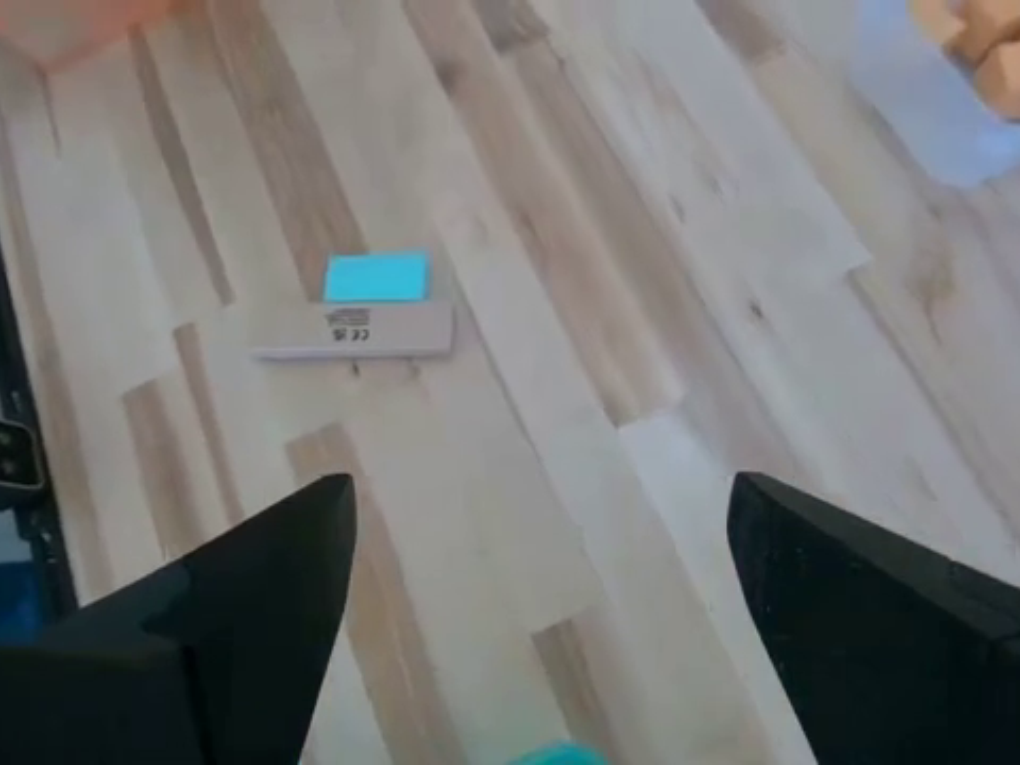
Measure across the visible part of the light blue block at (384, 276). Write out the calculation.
Actual span ≈ 6.2 cm
Edges: (325, 278), (425, 275)
Span in pixels = sqrt((425 - 325)^2 + (278 - 275)^2) = 100 px
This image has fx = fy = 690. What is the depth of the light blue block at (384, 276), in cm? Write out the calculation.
Distance = focal length * actual span / span in pixels = 690 * 6.2 / 100 = 42.8 cm
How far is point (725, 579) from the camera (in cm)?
35.2
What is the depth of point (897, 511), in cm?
35.0
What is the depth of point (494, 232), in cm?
42.8
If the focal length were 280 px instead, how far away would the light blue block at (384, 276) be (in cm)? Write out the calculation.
Distance = focal length * actual span / span in pixels = 280 * 6.2 / 100 = 17.4 cm
